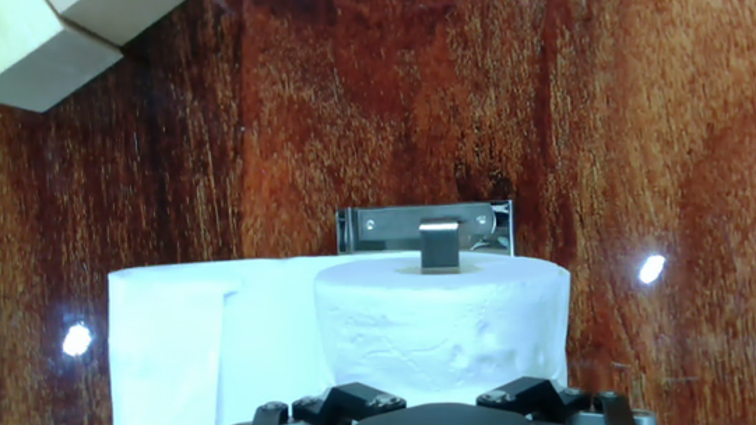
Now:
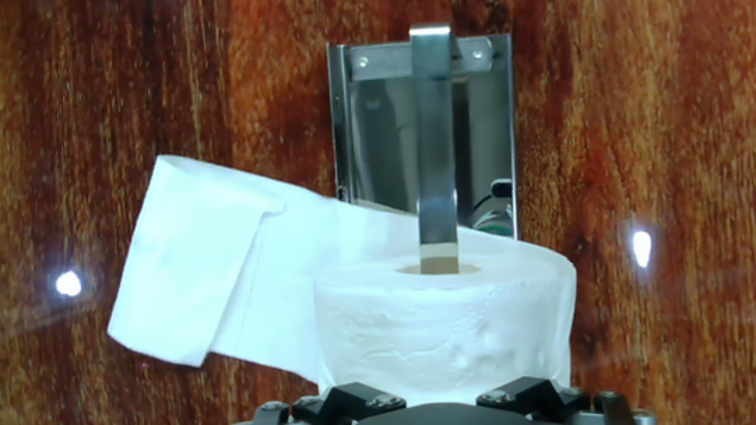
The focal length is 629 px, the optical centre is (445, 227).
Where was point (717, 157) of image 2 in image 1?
[720, 317]
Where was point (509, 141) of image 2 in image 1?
hidden
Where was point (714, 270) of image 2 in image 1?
out of view
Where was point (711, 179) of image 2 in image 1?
[716, 339]
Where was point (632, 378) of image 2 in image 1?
out of view
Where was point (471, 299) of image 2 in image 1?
moved
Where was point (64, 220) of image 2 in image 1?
[83, 397]
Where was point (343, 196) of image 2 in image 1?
hidden
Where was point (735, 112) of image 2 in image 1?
[736, 274]
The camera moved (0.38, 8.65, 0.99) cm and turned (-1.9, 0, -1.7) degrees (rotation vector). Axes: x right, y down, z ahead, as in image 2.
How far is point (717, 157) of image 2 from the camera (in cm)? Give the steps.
In image 1: (720, 317)
Lens distortion: small
Corrected for the turn = (720, 317) rotated by (1.9, 0, 1.7) degrees = (716, 304)
Disparity in y = 304 - 157 = 147 px
Pixels from centre = 304 - 227 = 77 px
Depth = (focal length * move down - pixels from centre * move ahead) / disparity = (629 * 8.65 - 77 * 0.99) / 147 = (5440.85 - 76.23) / 147 = 5364.62 / 147 = 36.5 cm
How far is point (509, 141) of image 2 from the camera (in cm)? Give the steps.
In image 1: hidden, so can't triangulate
Depth ≈ 36.3 cm
